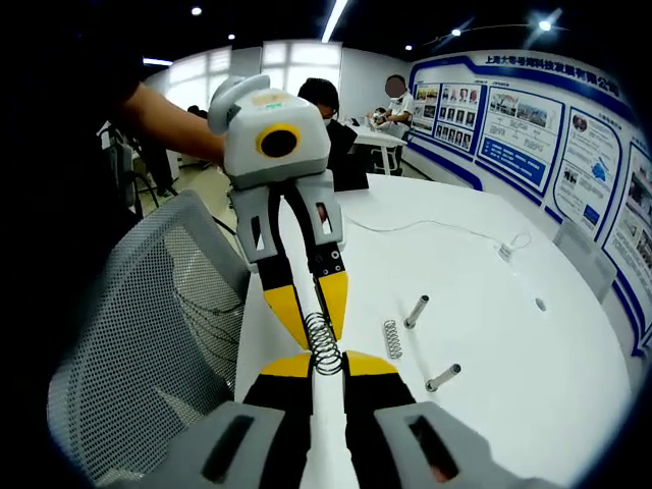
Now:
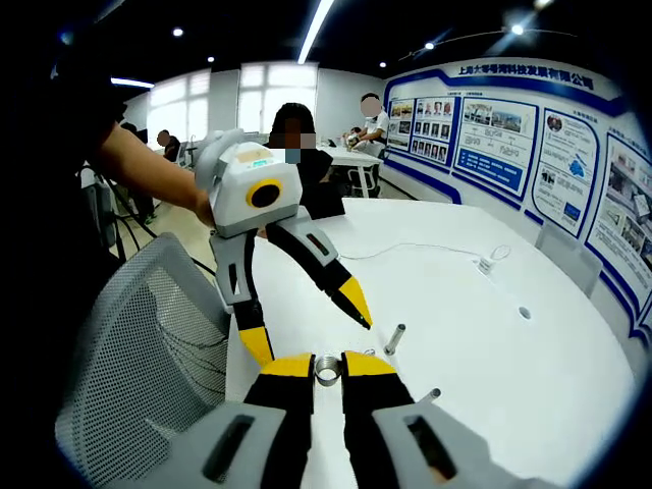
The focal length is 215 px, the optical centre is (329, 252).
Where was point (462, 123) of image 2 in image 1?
[487, 112]
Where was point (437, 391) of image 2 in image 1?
[457, 367]
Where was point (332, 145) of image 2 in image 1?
[356, 124]
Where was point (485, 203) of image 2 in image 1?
[507, 194]
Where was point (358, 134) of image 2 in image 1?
[382, 115]
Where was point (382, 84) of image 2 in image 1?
[408, 66]
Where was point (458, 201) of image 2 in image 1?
[480, 189]
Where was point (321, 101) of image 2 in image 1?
[345, 81]
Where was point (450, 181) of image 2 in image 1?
[473, 169]
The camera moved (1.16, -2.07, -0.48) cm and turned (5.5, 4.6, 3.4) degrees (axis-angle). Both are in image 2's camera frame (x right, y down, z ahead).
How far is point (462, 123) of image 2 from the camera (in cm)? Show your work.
Match in image 1: (487, 112)
Lens distortion: too large to triangulate
Depth ≈ 204.9 cm
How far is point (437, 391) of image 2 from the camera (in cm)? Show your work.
Match in image 1: (457, 367)
Lens distortion: too large to triangulate
Depth ≈ 16.8 cm
